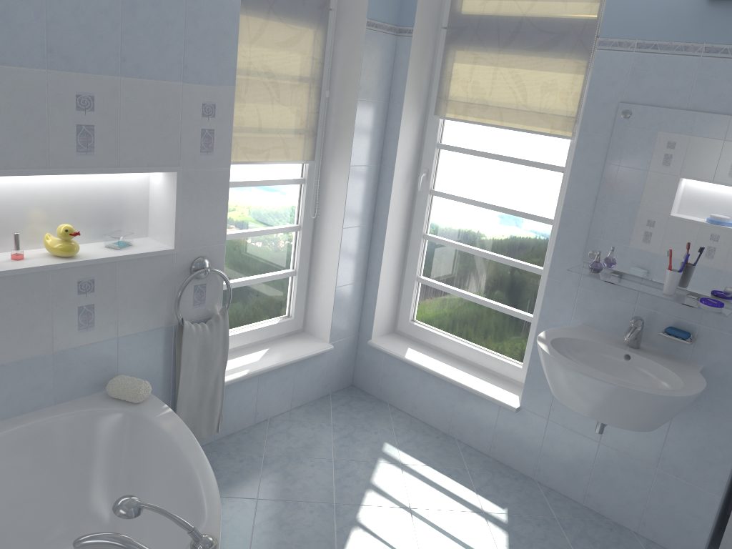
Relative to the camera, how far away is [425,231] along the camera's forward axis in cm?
359

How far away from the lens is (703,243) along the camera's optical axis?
2468mm

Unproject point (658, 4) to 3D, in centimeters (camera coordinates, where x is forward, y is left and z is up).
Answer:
(246, -113, 105)

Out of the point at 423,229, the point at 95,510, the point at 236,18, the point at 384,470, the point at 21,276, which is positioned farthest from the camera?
the point at 423,229

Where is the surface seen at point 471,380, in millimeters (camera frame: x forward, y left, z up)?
(3327, -553, -557)

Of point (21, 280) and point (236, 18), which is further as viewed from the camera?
point (236, 18)

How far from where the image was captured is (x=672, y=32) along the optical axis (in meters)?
2.44

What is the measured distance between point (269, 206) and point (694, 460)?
7.32ft

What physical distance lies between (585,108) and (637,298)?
835mm

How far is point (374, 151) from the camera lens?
3.39 meters

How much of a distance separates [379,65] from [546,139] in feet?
3.01

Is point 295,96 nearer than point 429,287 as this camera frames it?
Yes

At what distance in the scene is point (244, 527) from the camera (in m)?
2.54

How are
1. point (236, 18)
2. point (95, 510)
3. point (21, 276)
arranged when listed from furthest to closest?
point (236, 18)
point (95, 510)
point (21, 276)

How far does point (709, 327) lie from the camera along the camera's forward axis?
2.50m

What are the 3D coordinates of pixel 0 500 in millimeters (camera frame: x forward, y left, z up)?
(2159, 1245, -771)

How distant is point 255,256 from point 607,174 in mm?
1713

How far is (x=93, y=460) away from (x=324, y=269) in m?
1.55

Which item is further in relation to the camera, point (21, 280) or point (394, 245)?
point (394, 245)

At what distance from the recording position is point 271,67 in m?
2.93

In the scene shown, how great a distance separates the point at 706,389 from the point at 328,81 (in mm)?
2260

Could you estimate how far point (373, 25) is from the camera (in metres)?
3.12

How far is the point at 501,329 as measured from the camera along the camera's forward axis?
336 cm
